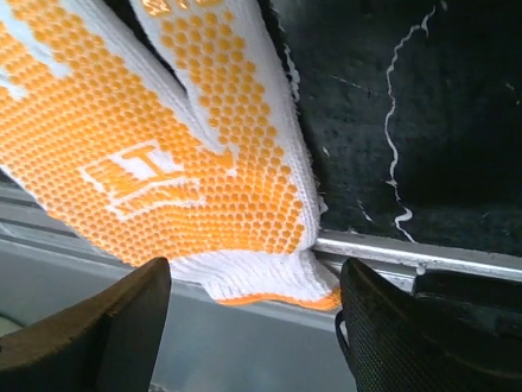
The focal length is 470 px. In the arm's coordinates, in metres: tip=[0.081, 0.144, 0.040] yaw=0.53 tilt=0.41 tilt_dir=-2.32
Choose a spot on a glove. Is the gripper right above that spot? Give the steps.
Glove: pixel (189, 172)
Going straight down, the gripper lands at: (278, 219)
Offset right in the picture: about -0.037 m
Offset up in the picture: about 0.003 m
Picture right, in the arm's axes = (cos(yaw), sin(yaw)) = (cos(0.53), sin(0.53)) = (0.863, 0.506)
Picture up, in the arm's axes = (-sin(yaw), cos(yaw)) = (-0.506, 0.863)
Move = offset right * picture right + offset up * picture up = -0.037 * (0.863, 0.506) + 0.003 * (-0.506, 0.863) = (-0.033, -0.016) m
Target = tip + move = (0.081, 0.144) + (-0.033, -0.016) = (0.048, 0.128) m
Length of the move = sqrt((-0.033)^2 + (-0.016)^2) = 0.037 m
Lined up (within 0.02 m)? 0.037 >= 0.02, so no
